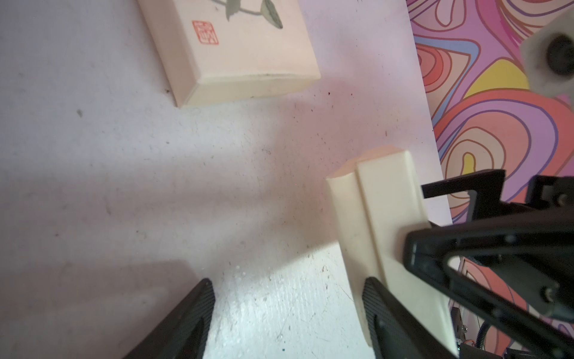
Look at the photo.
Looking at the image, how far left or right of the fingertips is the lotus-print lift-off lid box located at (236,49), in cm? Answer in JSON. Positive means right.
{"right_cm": -2.4}
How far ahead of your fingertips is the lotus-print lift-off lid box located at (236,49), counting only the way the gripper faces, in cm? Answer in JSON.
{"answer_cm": 4.4}
